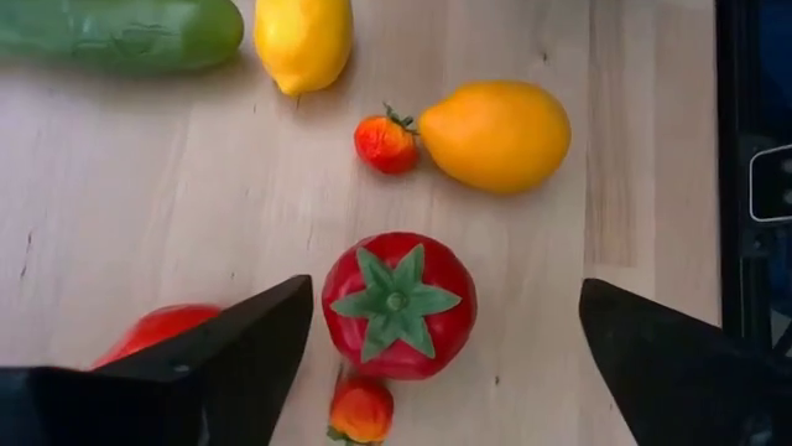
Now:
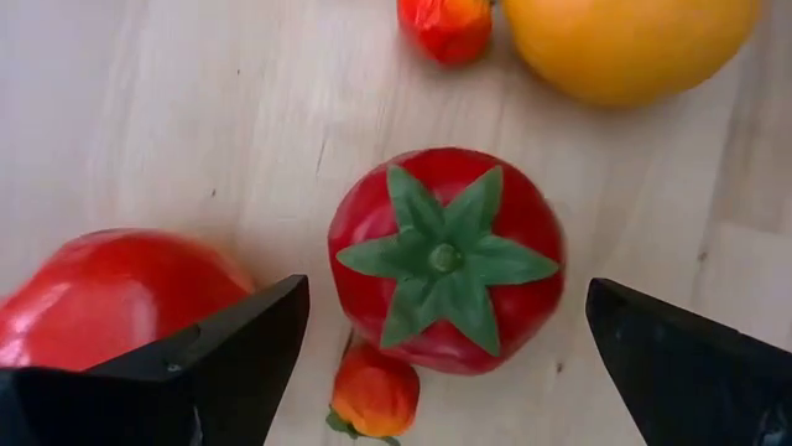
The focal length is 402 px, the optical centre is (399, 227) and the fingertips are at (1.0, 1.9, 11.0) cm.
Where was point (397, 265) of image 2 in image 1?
[367, 309]
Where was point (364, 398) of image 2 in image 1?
[353, 411]
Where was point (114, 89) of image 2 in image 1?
[157, 208]
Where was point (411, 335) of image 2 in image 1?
[380, 352]
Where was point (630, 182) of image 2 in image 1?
[525, 242]
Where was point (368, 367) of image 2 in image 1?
[353, 389]
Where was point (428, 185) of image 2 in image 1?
[382, 257]
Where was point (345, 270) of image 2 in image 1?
[335, 315]
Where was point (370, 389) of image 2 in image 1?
[357, 404]
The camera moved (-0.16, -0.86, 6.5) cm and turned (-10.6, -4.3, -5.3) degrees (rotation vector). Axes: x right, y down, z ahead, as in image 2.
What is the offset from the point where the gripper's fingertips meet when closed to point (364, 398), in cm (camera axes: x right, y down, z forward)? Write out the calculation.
Same point in image 1: (353, 411)
Lens distortion: small
Without the rotation = (353, 411) rotated by (10.6, 4.3, 5.3) degrees = (373, 323)
Shift in y = 323 − 398 = -75 px
Pixels from centre = 323 − 227 = 96 px
Depth = (focal length × move down − pixels from centre × move ahead) / shift = (402 × (-0.86) − 96 × 6.5) / (-75) = (-345.72 − 624) / (-75) = -969.72 / (-75) = 12.9 cm
Right of the camera = (x − centre x) × depth / focal length = (364 − 399) × 12.9 / 402 = -1.1 cm
Down from the camera = (y − centre y) × depth / focal length = (398 − 227) × 12.9 / 402 = 5.5 cm
From the fingertips = (right, down, depth) − fingertips = (-1.1, 5.5, 12.9) − (1.0, 1.9, 11.0) = (-2.1, 3.6, 1.9) cm
Between the fingers? no
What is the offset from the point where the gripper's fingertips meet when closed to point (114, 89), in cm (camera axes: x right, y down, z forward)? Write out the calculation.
Same point in image 1: (157, 208)
Lens distortion: small
Without the rotation = (157, 208) rotated by (10.6, 4.3, 5.3) degrees = (196, 113)
Shift in x = 196 − 114 = 82 px
Pixels from centre = 196 − 399 = -203 px
Depth = (focal length × move right − pixels from centre × move ahead) / shift = (402 × (-0.16) − (-203) × 6.5) / 82 = (-64.32 − (-1319.5)) / 82 = 1255.18 / 82 = 15.3 cm
Right of the camera ≈ -11.0 cm
Down from the camera ≈ -5.3 cm
From the fingertips = (right, down, depth) − fingertips = (-11.0, -5.3, 15.3) − (1.0, 1.9, 11.0) = (-12.0, -7.2, 4.3) cm
Between the fingers? no
